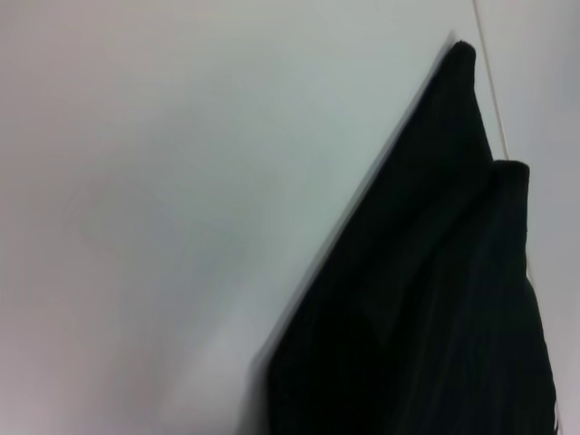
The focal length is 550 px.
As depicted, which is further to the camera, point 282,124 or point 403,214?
point 403,214

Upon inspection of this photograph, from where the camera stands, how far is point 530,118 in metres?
0.40

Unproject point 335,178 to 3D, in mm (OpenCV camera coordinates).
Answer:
(20, -16, 210)

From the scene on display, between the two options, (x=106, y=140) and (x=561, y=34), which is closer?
(x=106, y=140)

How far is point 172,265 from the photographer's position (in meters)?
0.15

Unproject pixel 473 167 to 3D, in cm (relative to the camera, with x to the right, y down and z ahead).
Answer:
(9.6, -2.7, 28.1)

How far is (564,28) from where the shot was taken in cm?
46.1

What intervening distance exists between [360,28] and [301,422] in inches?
5.90

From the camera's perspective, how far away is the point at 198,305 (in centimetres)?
15.6

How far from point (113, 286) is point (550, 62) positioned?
1.362 ft

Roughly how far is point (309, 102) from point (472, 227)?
115 mm

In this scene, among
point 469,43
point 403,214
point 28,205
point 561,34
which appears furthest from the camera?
point 561,34

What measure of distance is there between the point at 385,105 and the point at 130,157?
13.5 cm

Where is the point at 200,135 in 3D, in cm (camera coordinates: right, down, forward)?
(-2.3, -2.4, 15.4)

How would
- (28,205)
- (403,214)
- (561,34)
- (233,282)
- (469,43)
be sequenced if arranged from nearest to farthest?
(28,205) → (233,282) → (403,214) → (469,43) → (561,34)

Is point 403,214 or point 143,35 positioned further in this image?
point 403,214

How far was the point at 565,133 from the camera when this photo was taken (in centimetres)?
49.0

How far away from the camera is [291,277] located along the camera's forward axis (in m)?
0.19

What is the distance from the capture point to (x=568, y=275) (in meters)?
0.53

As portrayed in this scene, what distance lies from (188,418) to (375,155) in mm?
131

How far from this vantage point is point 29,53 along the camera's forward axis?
0.12m

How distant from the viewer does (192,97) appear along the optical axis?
15.1 cm

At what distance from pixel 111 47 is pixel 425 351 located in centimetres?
16.4
